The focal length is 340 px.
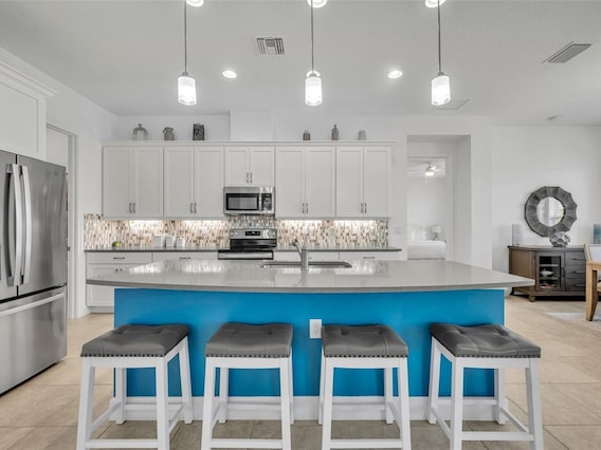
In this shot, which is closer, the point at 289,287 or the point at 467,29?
the point at 289,287

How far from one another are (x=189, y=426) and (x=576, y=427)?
2292 millimetres

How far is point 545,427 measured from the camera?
1.99 metres

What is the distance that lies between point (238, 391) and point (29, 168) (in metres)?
2.30

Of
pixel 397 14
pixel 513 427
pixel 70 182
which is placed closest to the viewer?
pixel 513 427

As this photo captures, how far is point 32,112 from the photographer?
289 centimetres

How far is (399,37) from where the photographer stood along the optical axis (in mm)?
3018

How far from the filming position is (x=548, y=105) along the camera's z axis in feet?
15.5

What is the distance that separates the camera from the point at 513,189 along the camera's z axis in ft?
19.3

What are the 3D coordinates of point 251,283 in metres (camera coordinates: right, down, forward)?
(-0.25, 0.30, 1.75)

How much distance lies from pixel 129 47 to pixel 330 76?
2009 mm

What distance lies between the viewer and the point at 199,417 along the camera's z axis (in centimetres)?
211

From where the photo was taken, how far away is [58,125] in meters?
4.13

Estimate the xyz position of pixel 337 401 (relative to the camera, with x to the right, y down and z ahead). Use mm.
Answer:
(223, 1076, 2077)

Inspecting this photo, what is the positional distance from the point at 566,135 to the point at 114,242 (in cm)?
753

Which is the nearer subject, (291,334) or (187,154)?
(291,334)

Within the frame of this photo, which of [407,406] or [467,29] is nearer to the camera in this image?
[407,406]

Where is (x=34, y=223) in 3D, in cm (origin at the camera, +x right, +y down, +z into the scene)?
(-206, -1, 273)

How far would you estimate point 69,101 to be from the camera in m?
4.30

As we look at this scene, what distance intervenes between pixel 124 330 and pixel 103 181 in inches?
148

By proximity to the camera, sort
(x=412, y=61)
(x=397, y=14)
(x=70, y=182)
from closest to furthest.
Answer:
(x=397, y=14), (x=412, y=61), (x=70, y=182)

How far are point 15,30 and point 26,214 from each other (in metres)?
1.70

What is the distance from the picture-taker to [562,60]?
3417mm
